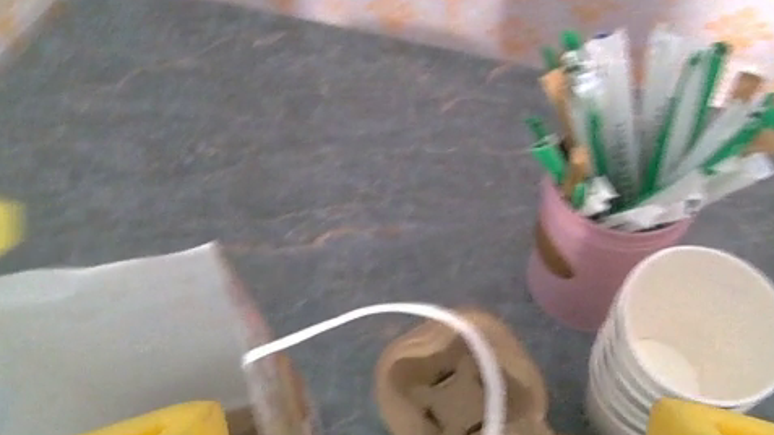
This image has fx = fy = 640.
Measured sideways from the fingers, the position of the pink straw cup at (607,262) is 12 centimetres right.
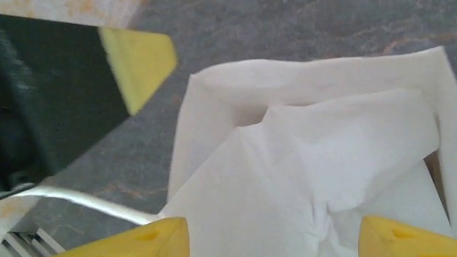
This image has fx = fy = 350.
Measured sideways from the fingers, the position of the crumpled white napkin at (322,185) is 3 centimetres right.
